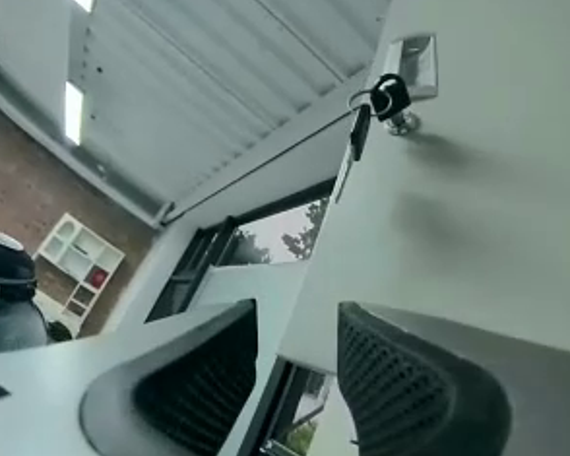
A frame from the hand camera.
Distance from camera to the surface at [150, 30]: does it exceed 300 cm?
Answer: Nope
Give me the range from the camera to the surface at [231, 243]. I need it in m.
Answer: 3.337
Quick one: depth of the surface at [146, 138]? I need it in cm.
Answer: 337.0
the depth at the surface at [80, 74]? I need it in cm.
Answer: 266.7
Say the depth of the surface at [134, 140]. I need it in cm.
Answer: 352.8
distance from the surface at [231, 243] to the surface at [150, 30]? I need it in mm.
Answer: 2312
